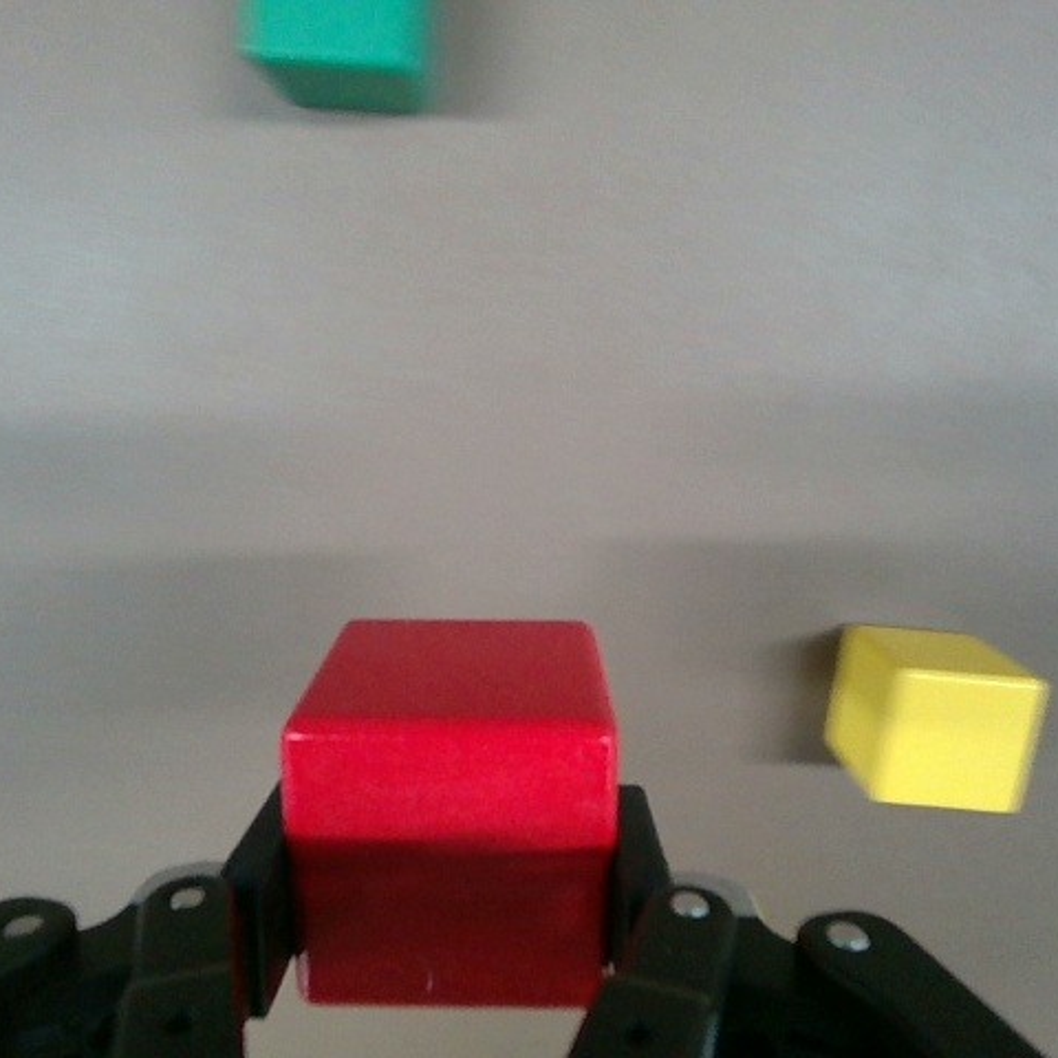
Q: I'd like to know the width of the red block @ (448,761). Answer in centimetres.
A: Around 5.2 cm
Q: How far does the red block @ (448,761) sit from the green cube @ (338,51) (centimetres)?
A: Around 21.8 cm
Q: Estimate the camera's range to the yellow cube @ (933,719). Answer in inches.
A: Around 11.5 in
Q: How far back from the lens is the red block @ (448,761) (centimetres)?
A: Around 12.8 cm
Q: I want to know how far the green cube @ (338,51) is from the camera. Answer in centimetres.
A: Around 24.9 cm
